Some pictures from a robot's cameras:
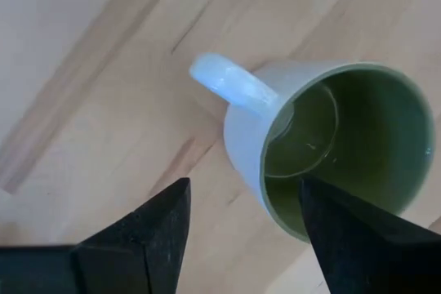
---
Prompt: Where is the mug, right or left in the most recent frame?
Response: Right

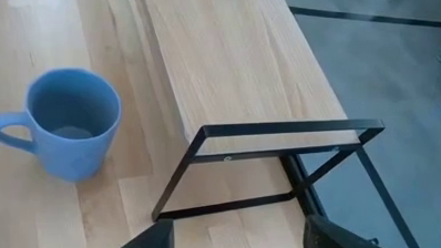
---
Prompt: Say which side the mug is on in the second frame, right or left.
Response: Left

